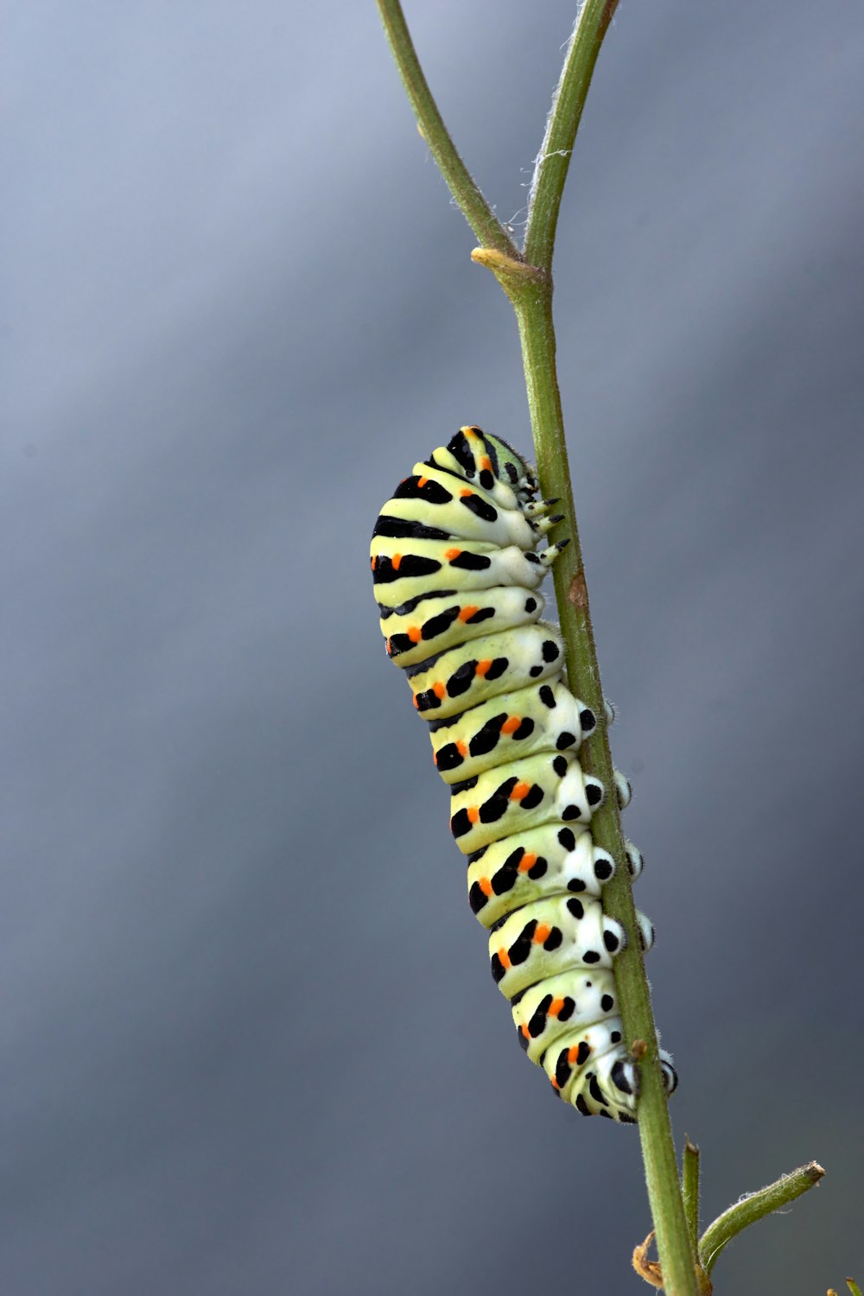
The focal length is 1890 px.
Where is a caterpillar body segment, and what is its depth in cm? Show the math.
Pixel: (511, 753)
Edge pixels: (443, 447), (599, 1111)
Apparent size = √((599 − 443)² + (1111 − 447)²) = 682 px
True size ≈ 4.2 cm
Depth = focal length × true size ÷ apparent size = 1890 × 4.2 ÷ 682 = 11.6 cm
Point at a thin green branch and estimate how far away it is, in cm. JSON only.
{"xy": [755, 1210], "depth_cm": 10.1}
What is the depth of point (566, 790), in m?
0.115
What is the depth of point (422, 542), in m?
0.120
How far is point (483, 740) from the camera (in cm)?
11.8
